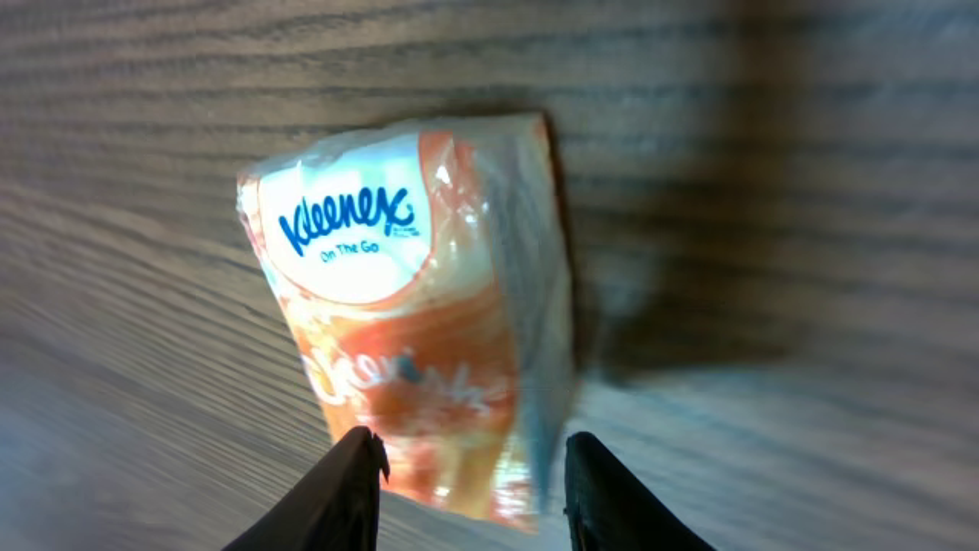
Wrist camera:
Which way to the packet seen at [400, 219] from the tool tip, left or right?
Left.

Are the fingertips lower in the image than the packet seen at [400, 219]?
Yes.

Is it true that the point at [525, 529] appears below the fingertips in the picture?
Yes.

